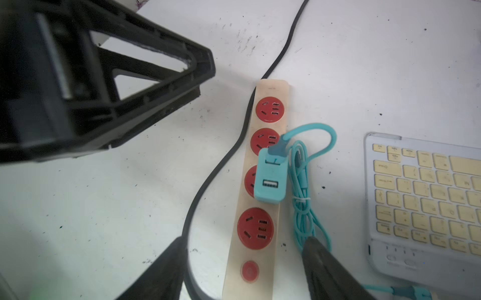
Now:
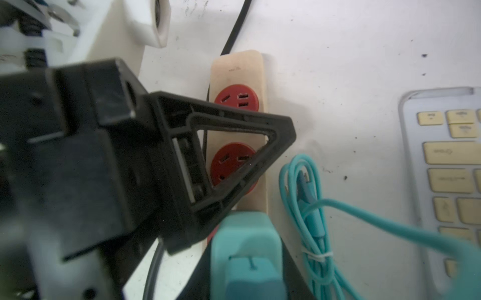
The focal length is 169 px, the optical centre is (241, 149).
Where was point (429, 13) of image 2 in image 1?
[386, 92]
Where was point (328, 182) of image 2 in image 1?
[319, 173]
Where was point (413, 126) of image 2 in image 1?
[370, 150]
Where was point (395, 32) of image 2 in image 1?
[367, 97]
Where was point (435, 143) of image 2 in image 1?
[379, 161]
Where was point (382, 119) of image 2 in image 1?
[354, 143]
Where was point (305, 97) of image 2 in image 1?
[312, 121]
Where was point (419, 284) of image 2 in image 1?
[362, 234]
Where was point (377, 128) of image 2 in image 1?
[351, 148]
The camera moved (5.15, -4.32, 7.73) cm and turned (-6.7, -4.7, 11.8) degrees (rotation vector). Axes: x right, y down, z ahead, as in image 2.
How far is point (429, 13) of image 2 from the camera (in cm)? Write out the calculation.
Same point in image 1: (386, 92)
Lens distortion: small, but non-square pixels can throw off triangulation
Depth ≈ 14.4 cm
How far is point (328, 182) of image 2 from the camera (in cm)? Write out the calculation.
Same point in image 1: (319, 173)
Lens distortion: small
With the camera's turn undone = (319, 173) rotated by (6.7, 4.7, -11.8) degrees = (337, 135)
Parallax in y = 135 - 182 = -47 px
Pixels from centre = 135 - 149 = -14 px
Depth = (focal length * move down - pixels from centre * move ahead) / parallax = (169 * (-4.32) - (-14) * 7.73) / (-47) = (-730.08 - (-108.22)) / (-47) = -621.86 / (-47) = 13.2 cm
